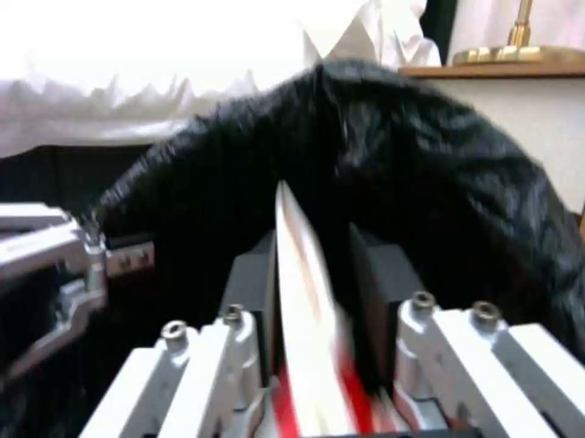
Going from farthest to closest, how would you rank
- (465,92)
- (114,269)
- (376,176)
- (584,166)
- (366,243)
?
(465,92), (584,166), (114,269), (376,176), (366,243)

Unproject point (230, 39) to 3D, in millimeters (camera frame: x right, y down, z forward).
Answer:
(-107, -227, 516)

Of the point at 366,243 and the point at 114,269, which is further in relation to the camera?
the point at 114,269

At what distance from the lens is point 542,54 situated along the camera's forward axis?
511mm

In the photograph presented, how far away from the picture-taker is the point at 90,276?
151 mm

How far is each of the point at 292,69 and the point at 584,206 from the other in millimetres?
497

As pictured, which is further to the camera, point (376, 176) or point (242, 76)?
point (242, 76)

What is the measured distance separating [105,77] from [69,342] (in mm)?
369

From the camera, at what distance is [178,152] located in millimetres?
166

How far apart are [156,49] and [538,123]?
1.998ft

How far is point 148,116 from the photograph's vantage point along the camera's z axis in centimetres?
47.6

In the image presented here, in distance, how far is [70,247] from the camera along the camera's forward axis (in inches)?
5.42

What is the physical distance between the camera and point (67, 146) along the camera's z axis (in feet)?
1.535

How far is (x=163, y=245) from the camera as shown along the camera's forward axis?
7.13 inches

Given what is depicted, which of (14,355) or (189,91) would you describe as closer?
(14,355)

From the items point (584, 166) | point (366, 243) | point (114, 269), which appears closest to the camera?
point (366, 243)

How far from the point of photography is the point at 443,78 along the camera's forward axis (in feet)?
1.981

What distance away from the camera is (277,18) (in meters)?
0.561

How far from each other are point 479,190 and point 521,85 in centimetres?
52.0

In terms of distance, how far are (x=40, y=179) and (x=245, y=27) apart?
0.380 meters

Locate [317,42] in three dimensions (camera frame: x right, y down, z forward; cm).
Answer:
(4.4, -22.6, 52.0)

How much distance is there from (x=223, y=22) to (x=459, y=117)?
0.490m

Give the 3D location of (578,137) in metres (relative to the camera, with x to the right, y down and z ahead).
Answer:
(0.419, -0.086, 0.437)
